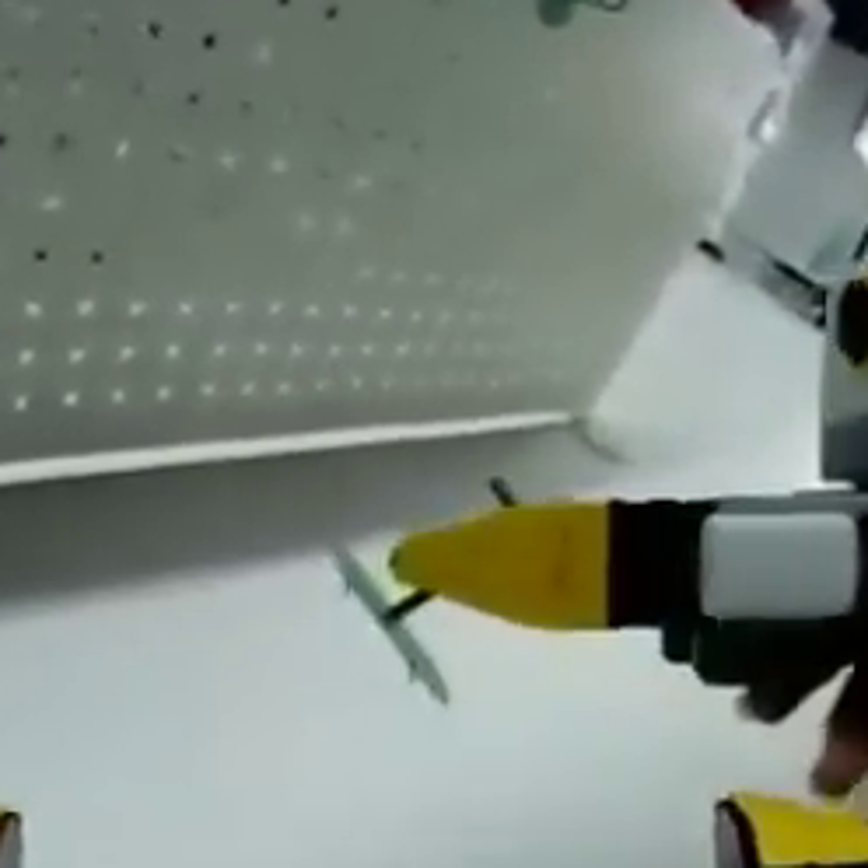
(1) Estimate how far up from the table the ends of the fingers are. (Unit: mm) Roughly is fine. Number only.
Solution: 163
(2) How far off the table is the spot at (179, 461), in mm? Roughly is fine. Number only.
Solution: 0
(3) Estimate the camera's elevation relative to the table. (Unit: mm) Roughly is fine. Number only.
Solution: 272
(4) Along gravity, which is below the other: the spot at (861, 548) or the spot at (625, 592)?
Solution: spot at (625, 592)
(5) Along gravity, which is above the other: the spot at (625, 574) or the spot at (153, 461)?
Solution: spot at (625, 574)
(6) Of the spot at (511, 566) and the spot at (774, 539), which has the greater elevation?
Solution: spot at (774, 539)
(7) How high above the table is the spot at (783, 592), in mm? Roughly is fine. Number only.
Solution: 211
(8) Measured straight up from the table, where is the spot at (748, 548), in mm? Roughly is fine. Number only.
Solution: 213
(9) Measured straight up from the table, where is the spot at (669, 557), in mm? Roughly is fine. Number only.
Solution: 201
